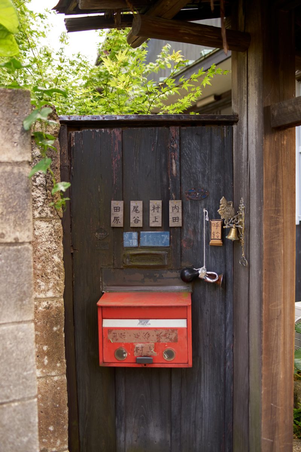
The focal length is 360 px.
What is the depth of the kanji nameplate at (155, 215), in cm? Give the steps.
Edge pixels: (155, 200), (155, 227)
True size: about 19.3 cm
Size in the image = 227 - 200 = 27 px
Depth = focal length * true size / size in the image = 360 * 19.3 / 27 = 257.3 cm
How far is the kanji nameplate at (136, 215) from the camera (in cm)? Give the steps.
Edge pixels: (136, 200), (136, 227)
True size: about 19.2 cm
Size in the image = 227 - 200 = 27 px
Depth = focal length * true size / size in the image = 360 * 19.2 / 27 = 256.0 cm
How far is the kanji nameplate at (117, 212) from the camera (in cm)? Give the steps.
Edge pixels: (117, 200), (117, 227)
True size: about 19.1 cm
Size in the image = 227 - 200 = 27 px
Depth = focal length * true size / size in the image = 360 * 19.1 / 27 = 254.7 cm
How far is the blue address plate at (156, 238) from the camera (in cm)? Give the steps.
Edge pixels: (139, 239), (169, 239)
True size: about 21.7 cm
Size in the image = 169 - 139 = 30 px
Depth = focal length * true size / size in the image = 360 * 21.7 / 30 = 260.4 cm
